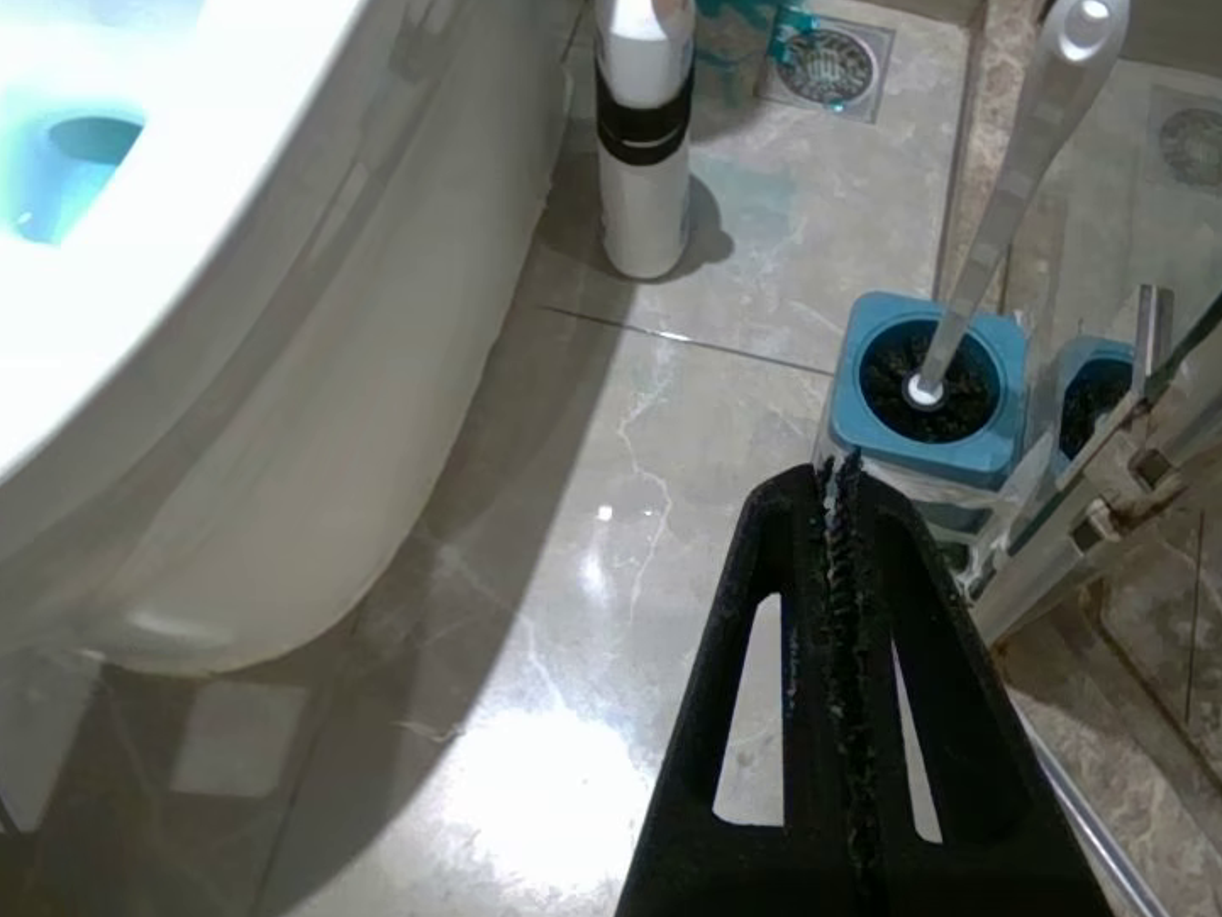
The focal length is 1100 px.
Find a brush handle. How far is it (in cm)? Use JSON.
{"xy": [1085, 24], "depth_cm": 34.8}
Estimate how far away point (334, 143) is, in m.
0.39
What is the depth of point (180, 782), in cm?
67.4
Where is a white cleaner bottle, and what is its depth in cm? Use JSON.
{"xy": [648, 2], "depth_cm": 59.3}
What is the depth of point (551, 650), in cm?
71.3
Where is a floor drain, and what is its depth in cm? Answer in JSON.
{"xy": [1205, 143], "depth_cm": 87.7}
